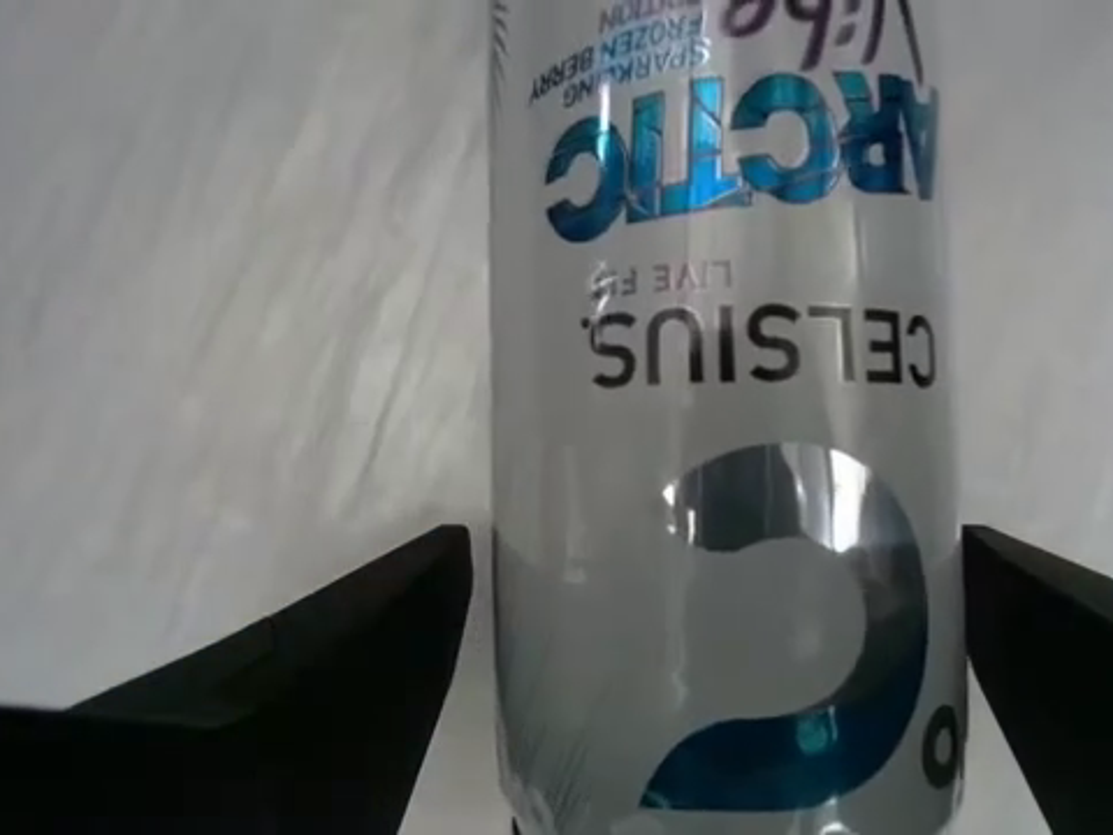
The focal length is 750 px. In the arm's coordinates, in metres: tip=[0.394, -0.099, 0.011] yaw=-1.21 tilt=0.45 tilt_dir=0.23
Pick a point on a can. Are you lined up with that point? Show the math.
Can: pixel (724, 441)
Going straight down, the gripper lands at: (704, 555)
Gap right in the picture ~ -0.002 m
Gap up in the picture ~ 0.015 m
Picture right, in the arm's axes = (cos(yaw), sin(yaw)) = (cos(-1.21), sin(-1.21)) = (0.353, -0.936)
Picture up, in the arm's axes = (-sin(yaw), cos(yaw)) = (0.936, 0.353)
Move = gap right * picture right + gap up * picture up = -0.002 * (0.353, -0.936) + 0.015 * (0.936, 0.353) = (0.013, 0.007) m
New position = tip + move = (0.394, -0.099) + (0.013, 0.007) = (0.407, -0.092) m
Length of the move = sqrt(0.013**2 + 0.007**2) = 0.015 m
Lined up (within 0.02 m)? 0.015 < 0.02, so yes
